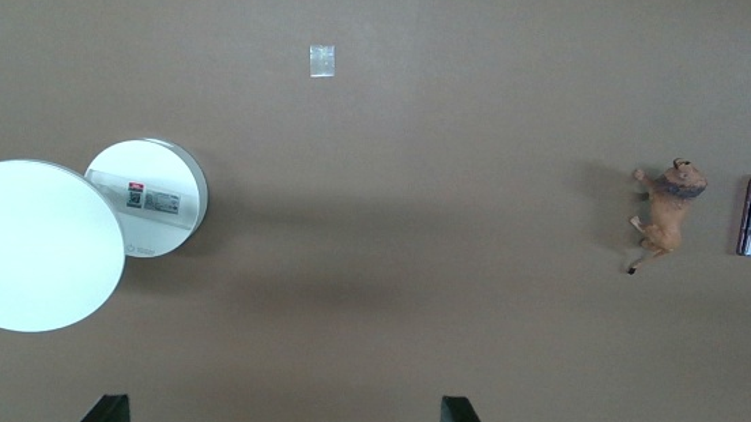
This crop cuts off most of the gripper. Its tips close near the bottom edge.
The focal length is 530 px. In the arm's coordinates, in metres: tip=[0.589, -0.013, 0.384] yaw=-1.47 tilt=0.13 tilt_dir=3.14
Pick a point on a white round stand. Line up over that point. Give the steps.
White round stand: at (154, 183)
Spot straight below the gripper: (314, 188)
Gap right in the picture ≈ -0.157 m
Gap up in the picture ≈ 0.013 m
Picture right, in the arm's axes = (cos(yaw), sin(yaw)) = (cos(-1.47), sin(-1.47)) = (0.101, -0.995)
Picture up, in the arm's axes = (-sin(yaw), cos(yaw)) = (0.995, 0.101)
Move = gap right × picture right + gap up × picture up = -0.157 × (0.101, -0.995) + 0.013 × (0.995, 0.101) = (-0.003, 0.158) m
Goal = tip + move = (0.589, -0.013) + (-0.003, 0.158) = (0.586, 0.145) m
Distance to move = √((-0.003)² + 0.158²) = 0.158 m
Lined up to begin with (within 0.02 m)? 0.158 ≥ 0.02, so no
